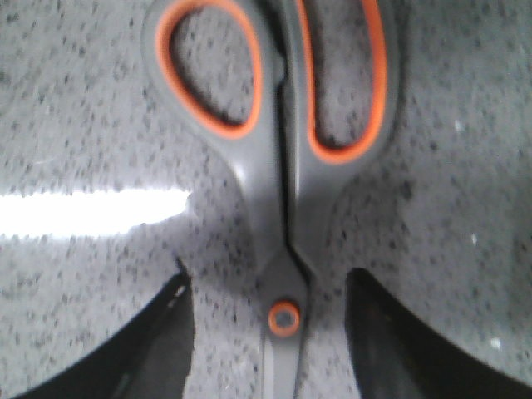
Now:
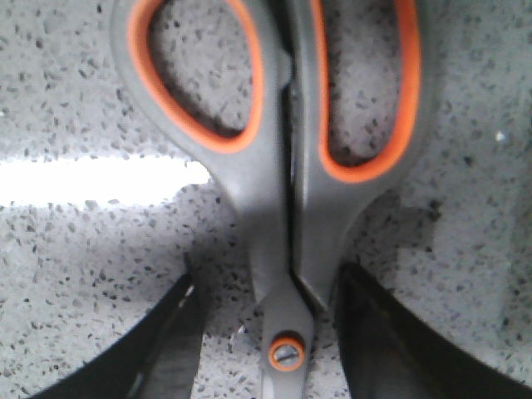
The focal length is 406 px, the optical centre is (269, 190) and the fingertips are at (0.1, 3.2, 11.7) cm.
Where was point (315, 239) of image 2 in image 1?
[306, 215]
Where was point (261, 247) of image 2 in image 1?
[261, 221]
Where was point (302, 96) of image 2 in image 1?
[293, 91]
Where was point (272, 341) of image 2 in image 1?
[271, 306]
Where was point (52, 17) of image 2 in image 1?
[93, 30]
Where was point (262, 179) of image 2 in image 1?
[261, 161]
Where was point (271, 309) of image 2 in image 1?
[270, 278]
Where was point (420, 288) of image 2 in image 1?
[398, 261]
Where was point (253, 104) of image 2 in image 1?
[254, 98]
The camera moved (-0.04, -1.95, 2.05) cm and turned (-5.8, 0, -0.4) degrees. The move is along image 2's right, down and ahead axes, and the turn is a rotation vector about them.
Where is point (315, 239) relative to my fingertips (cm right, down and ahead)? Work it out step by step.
In image 1: (306, 215)
Lens distortion: small
Corrected for the turn = (306, 215) rotated by (5.8, 0, 0.4) degrees = (306, 174)
Shift in y = 174 - 239 = -65 px
Pixels from centre = 174 - 190 = -16 px
Depth = (focal length * move down - pixels from centre * move ahead) / shift = (406 * (-1.95) - (-16) * 2.05) / (-65) = (-791.7 - (-32.8)) / (-65) = -758.9 / (-65) = 11.7 cm
Right of the camera = (x - centre x) * depth / focal length = (315 - 269) * 11.7 / 406 = 1.3 cm
Down from the camera = (y - centre y) * depth / focal length = (239 - 190) * 11.7 / 406 = 1.4 cm
From the fingertips = (right, down, depth) - fingertips = (1.3, 1.4, 11.7) - (0.1, 3.2, 11.7) = (1.2, -1.8, 0.0) cm
Between the fingers? maybe
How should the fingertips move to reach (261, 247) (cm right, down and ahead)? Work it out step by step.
In image 1: (261, 221)
Lens distortion: small
Corrected for the turn = (261, 221) rotated by (5.8, 0, 0.4) degrees = (261, 180)
Shift in y = 180 - 247 = -67 px
Pixels from centre = 180 - 190 = -10 px
Depth = (focal length * move down - pixels from centre * move ahead) / shift = (406 * (-1.95) - (-10) * 2.05) / (-67) = (-791.7 - (-20.5)) / (-67) = -771.2 / (-67) = 11.5 cm
Right of the camera = (x - centre x) * depth / focal length = (261 - 269) * 11.5 / 406 = -0.2 cm
Down from the camera = (y - centre y) * depth / focal length = (247 - 190) * 11.5 / 406 = 1.6 cm
From the fingertips = (right, down, depth) - fingertips = (-0.2, 1.6, 11.5) - (0.1, 3.2, 11.7) = (-0.3, -1.6, -0.2) cm
Between the fingers? maybe
